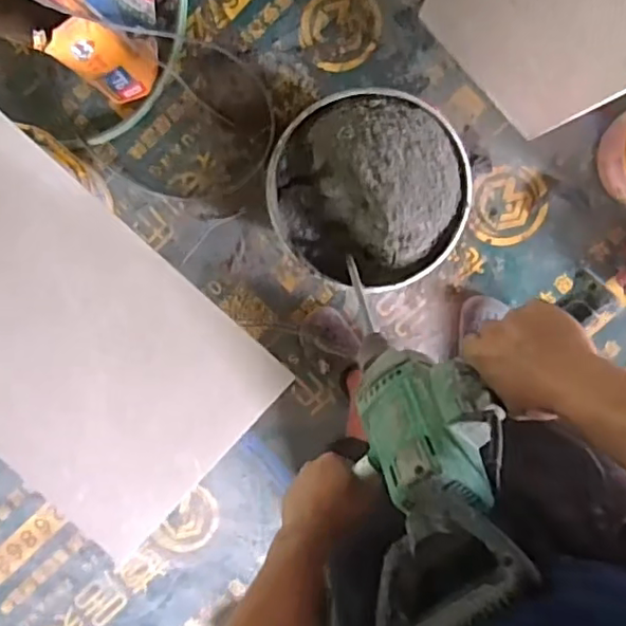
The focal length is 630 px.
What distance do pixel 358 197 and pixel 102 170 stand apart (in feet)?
2.16

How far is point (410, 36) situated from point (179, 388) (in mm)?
806

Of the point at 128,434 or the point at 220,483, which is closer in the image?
the point at 128,434

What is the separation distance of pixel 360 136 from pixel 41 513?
112.3 centimetres

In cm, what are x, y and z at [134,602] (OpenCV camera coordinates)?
(-40.1, 64.4, 144.5)

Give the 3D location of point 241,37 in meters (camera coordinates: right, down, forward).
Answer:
(-0.146, -0.560, 1.252)

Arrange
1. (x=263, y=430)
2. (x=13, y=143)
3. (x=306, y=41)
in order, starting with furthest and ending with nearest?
(x=263, y=430), (x=306, y=41), (x=13, y=143)

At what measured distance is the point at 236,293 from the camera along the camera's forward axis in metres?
1.35

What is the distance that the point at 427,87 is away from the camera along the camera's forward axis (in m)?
1.24

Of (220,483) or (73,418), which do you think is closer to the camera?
(73,418)

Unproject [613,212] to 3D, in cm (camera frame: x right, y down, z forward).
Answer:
(59.2, -20.3, 125.9)

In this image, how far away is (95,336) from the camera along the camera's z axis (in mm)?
997

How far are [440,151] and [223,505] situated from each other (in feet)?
2.99

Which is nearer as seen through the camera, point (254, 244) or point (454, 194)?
point (454, 194)

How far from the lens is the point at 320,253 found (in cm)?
106.4

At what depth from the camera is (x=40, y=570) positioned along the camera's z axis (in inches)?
58.04

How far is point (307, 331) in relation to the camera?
1.31 metres

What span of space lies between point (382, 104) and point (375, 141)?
0.07 metres

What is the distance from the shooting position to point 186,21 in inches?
49.32

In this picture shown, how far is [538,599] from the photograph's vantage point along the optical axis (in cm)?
42.2

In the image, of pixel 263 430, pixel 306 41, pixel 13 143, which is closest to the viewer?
pixel 13 143

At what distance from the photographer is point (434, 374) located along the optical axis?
0.64 meters

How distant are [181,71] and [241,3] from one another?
0.603 ft
